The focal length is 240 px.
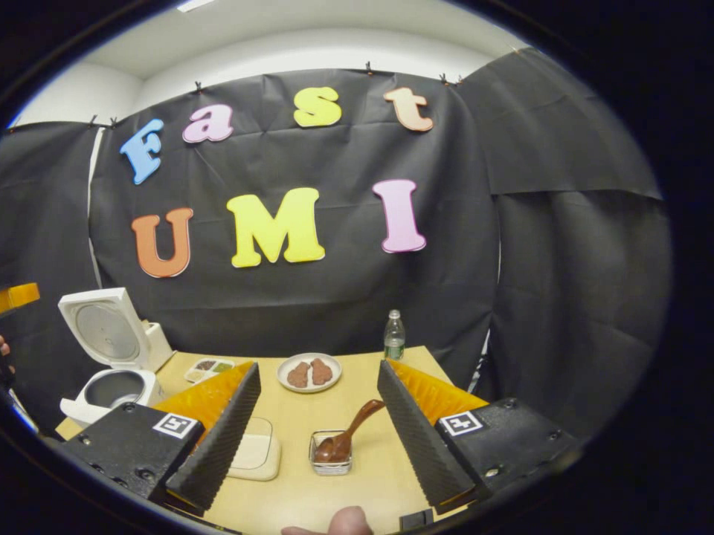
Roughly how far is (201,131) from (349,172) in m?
0.680

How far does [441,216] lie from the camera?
2.935 feet

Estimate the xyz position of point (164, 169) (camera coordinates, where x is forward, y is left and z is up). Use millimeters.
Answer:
(676, 782, 489)

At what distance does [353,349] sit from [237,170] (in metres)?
0.931

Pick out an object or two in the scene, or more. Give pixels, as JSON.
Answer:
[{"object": "small clear holder", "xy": [331, 459]}, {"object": "table", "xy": [358, 483]}]

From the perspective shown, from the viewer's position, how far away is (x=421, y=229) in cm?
88.7

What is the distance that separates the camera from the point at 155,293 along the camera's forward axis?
725mm

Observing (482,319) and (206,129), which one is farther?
(482,319)

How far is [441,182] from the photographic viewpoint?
0.872 meters

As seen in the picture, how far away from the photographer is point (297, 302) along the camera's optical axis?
0.853 metres

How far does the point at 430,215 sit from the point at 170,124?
4.062ft

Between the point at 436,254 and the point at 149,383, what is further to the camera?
the point at 436,254

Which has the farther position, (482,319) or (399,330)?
(482,319)

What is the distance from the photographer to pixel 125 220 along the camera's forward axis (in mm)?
640

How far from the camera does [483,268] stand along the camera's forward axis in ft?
3.037

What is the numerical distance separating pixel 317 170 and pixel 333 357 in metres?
0.777

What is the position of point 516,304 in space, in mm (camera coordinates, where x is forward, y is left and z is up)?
(807, -666, -161)

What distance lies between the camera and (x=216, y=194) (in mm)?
764
